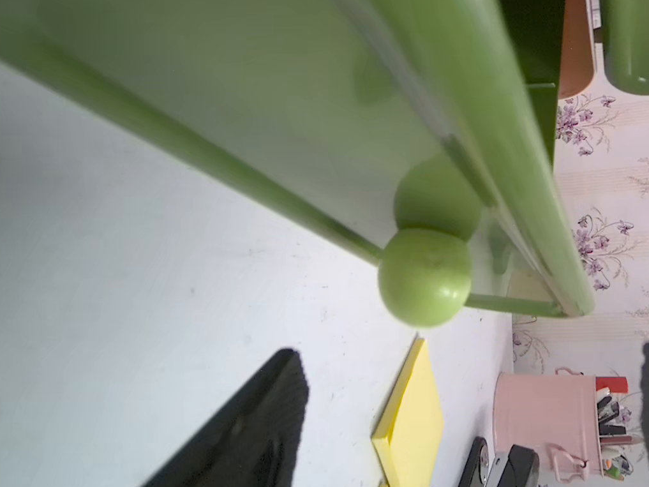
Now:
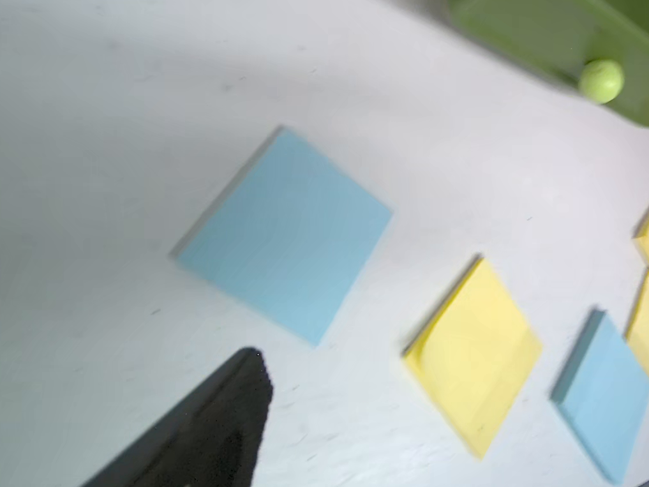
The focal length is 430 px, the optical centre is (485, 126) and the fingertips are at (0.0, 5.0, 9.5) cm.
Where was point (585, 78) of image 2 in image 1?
[409, 274]
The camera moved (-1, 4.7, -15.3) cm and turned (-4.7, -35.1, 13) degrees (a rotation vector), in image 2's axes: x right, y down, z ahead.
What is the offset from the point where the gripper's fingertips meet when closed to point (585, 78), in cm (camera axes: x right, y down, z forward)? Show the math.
In image 1: (409, 274)
Lens distortion: small
Without the rotation = (409, 274) rotated by (4.7, 35.1, -13) degrees = (719, 231)
Parallax in y = 231 - 78 = 153 px
Pixels from centre = 231 - 126 = 105 px
Depth = (focal length · move down - pixels from centre · move ahead) / parallax = (430 · 4.7 - 105 · (-15.3)) / 153 = (2021 - (-1606.5)) / 153 = 3627.5 / 153 = 23.7 cm
Right of the camera = (x - centre x) · depth / focal length = (585 - 485) · 23.7 / 430 = 5.5 cm
Down from the camera = (y - centre y) · depth / focal length = (78 - 126) · 23.7 / 430 = -2.6 cm
From the fingertips = (right, down, depth) - fingertips = (5.5, -2.6, 23.7) - (0.0, 5.0, 9.5) = (5.5, -7.6, 14.2) cm
Would closing now pinch that exact spot? no
